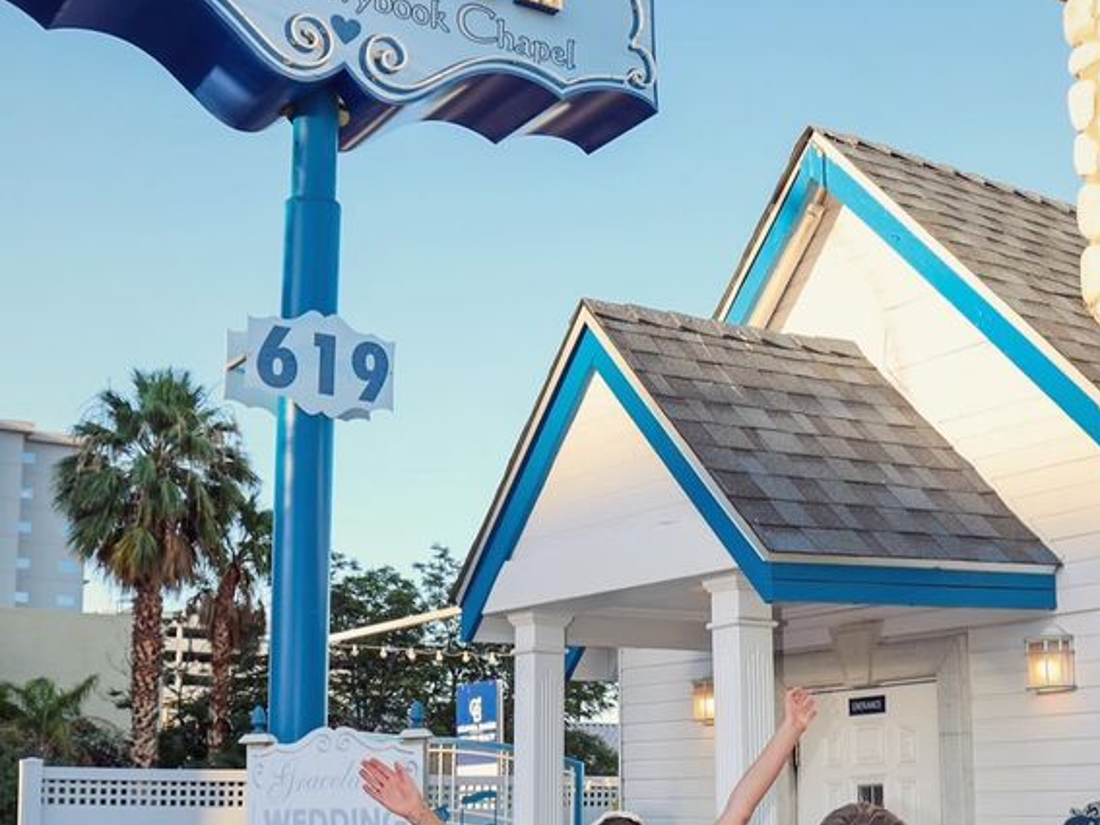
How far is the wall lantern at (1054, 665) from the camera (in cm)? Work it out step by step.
Edges: (1051, 635), (1051, 694)
True size ≈ 28.8 cm
Size in pixels = 694 − 635 = 59 px
Focal length ≈ 1580 px
Depth = focal length × true size / size in pixels = 1580 × 28.8 / 59 = 771.3 cm
